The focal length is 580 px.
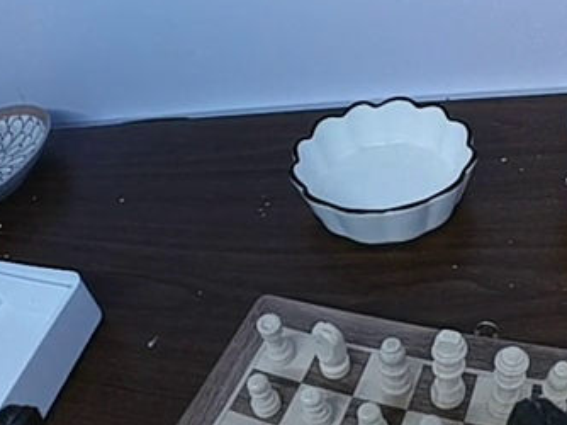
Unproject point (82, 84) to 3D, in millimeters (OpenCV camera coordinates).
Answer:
(-244, -151, 655)

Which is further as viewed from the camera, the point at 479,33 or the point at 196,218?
the point at 479,33

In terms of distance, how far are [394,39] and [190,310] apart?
1.072 feet

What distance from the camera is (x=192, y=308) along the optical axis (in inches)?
15.99

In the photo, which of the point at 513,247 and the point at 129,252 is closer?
the point at 513,247

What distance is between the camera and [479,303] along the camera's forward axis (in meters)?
0.355

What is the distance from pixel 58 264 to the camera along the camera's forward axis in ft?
1.544

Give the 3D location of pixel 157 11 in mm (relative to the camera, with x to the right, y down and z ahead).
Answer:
(-134, -211, 572)

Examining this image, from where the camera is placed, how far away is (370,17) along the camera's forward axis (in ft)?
1.748

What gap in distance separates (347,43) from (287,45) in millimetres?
62

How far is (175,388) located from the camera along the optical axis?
14.00 inches

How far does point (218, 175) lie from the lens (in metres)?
0.521

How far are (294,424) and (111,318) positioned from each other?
181 mm

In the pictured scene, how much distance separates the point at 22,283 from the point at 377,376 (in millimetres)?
271

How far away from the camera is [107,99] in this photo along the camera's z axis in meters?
0.664

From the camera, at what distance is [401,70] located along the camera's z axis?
0.564 metres

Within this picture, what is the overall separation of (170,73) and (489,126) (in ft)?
1.141

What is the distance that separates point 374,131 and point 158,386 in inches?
10.57

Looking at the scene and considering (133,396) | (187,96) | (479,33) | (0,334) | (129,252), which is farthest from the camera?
(187,96)

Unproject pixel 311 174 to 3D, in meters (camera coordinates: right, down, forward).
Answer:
(0.022, -0.030, 0.449)

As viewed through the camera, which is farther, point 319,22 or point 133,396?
point 319,22

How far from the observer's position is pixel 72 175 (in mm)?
576

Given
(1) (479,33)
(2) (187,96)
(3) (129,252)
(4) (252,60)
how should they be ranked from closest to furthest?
(3) (129,252) → (1) (479,33) → (4) (252,60) → (2) (187,96)
